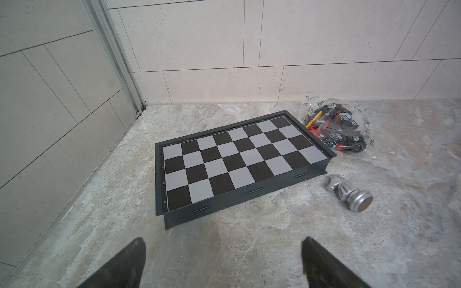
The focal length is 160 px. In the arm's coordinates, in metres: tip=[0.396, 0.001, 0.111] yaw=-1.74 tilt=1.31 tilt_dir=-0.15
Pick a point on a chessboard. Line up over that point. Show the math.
Chessboard: at (236, 159)
Going straight down, the gripper lands: below the image
Offset right in the image ≈ 0.019 m
Offset up in the image ≈ 0.133 m
Image right, in the arm's axes = (cos(yaw), sin(yaw)) = (cos(-1.74), sin(-1.74)) = (-0.168, -0.986)
Image up, in the arm's axes = (-sin(yaw), cos(yaw)) = (0.986, -0.168)
Move = offset right · image right + offset up · image up = 0.019 · (-0.168, -0.986) + 0.133 · (0.986, -0.168) = (0.128, -0.041) m
New position = tip + move = (0.396, 0.001) + (0.128, -0.041) = (0.524, -0.040) m
Length of the move = √(0.128² + (-0.041)²) = 0.134 m
Lined up already (within 0.02 m)? 0.134 ≥ 0.02, so no
